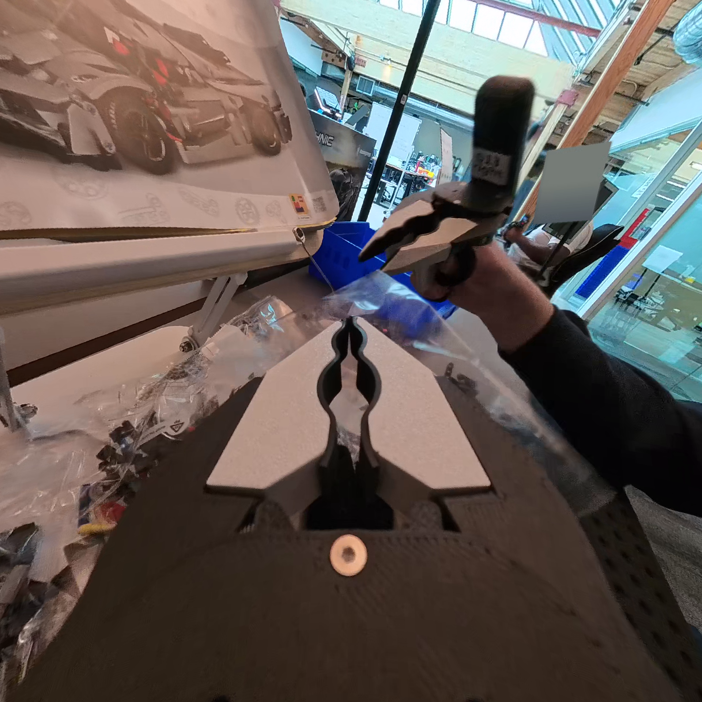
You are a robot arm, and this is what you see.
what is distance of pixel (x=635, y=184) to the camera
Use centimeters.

The depth is 422 centimeters.

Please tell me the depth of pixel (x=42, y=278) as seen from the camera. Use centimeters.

11 centimeters, roughly.

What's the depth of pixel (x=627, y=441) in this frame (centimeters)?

The depth is 33 centimeters.

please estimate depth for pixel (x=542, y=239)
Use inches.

The camera is 71 inches from pixel (x=542, y=239).

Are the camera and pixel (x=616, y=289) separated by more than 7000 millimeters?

no

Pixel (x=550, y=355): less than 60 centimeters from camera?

yes

